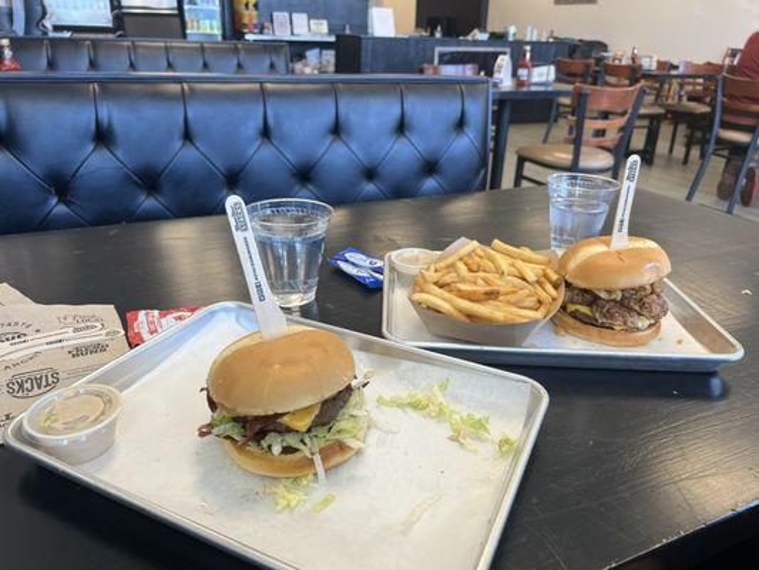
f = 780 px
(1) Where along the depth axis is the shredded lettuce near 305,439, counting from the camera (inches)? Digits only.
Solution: 21.6
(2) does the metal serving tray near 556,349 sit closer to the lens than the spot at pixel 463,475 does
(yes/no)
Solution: no
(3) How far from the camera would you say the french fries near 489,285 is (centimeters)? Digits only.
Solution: 69.2
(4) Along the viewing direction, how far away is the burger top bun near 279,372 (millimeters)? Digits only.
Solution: 546
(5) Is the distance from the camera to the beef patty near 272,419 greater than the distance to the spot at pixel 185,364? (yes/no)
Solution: no
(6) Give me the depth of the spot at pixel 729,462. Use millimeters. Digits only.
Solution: 552
